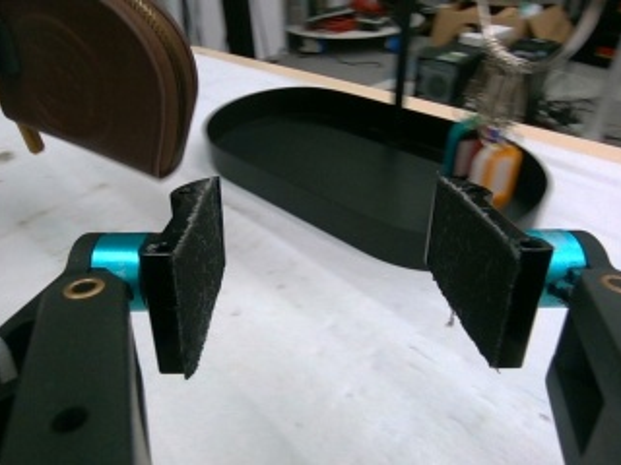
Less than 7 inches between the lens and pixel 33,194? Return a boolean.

false

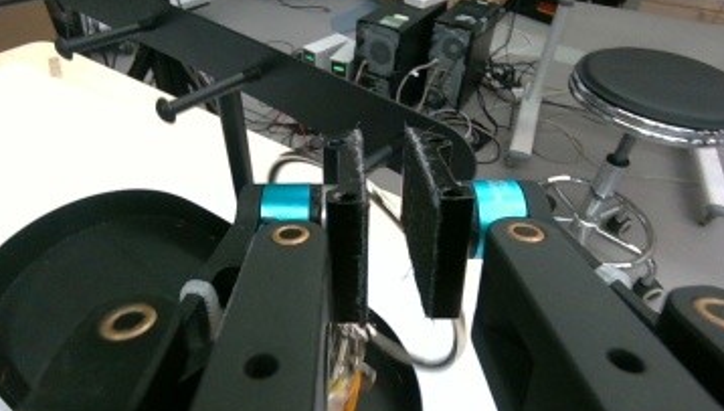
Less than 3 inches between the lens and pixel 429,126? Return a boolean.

false

